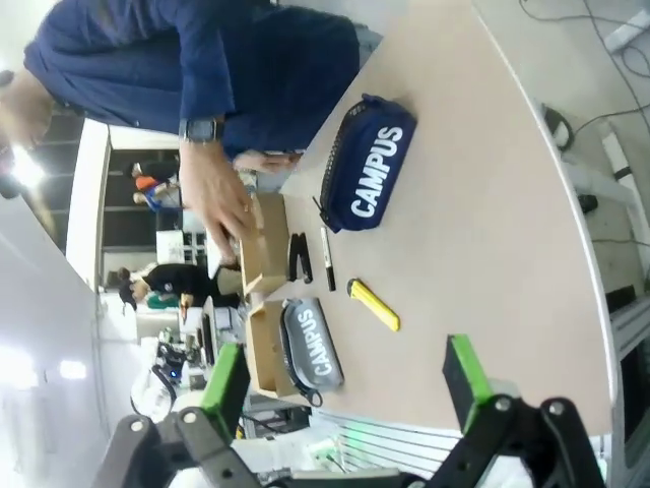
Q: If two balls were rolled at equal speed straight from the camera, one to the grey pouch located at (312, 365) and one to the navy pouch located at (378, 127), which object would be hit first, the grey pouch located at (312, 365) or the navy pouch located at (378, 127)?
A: the navy pouch
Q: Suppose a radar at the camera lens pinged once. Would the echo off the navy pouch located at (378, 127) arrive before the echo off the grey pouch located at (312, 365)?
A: yes
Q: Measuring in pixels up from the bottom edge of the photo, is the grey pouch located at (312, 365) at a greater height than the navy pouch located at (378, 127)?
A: no
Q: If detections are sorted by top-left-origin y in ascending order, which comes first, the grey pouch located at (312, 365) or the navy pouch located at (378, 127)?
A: the navy pouch
